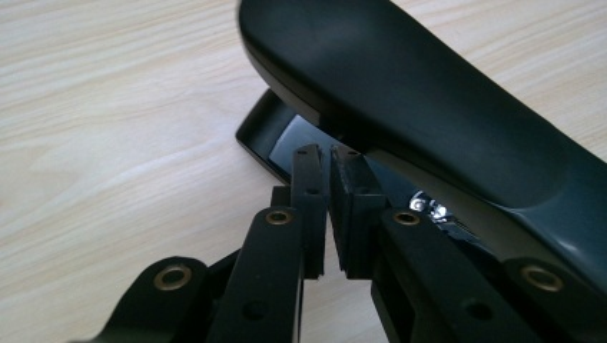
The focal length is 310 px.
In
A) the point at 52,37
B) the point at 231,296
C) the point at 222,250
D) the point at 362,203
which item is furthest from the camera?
the point at 52,37

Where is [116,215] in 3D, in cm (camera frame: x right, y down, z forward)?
(-10.0, 2.3, 16.5)

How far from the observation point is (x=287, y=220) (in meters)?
0.077

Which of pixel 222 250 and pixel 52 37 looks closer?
pixel 222 250

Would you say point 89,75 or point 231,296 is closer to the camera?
point 231,296

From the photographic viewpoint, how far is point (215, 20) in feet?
0.629

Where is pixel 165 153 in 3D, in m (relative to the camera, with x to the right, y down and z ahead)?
(-0.077, -0.010, 0.173)

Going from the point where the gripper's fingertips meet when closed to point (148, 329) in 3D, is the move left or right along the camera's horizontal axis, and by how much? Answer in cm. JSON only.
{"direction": "left", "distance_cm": 3.4}

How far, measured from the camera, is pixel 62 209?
0.540ft

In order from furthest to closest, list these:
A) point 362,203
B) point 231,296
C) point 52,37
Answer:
1. point 52,37
2. point 362,203
3. point 231,296

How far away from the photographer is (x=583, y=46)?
197 mm

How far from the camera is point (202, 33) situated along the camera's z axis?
0.622 feet

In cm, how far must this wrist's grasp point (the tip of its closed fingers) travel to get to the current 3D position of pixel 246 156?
7.6

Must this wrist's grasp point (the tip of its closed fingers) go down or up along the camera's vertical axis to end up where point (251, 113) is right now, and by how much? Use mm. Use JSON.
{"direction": "up", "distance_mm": 34}

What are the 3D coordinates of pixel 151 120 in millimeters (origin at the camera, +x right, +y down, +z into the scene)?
(-87, -29, 177)

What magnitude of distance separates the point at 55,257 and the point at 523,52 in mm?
295

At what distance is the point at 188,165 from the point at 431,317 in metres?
0.150

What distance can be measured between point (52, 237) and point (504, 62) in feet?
0.915

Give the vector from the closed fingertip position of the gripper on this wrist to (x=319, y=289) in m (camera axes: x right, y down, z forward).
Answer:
(-0.001, 0.059, 0.048)

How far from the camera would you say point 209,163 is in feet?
0.566

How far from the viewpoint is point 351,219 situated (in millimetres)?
84

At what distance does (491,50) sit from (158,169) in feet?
0.701

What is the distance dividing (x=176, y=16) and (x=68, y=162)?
0.107 metres

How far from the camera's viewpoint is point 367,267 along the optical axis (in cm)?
8.5

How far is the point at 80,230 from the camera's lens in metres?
0.163

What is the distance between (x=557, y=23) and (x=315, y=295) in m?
0.229

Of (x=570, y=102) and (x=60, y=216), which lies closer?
(x=60, y=216)
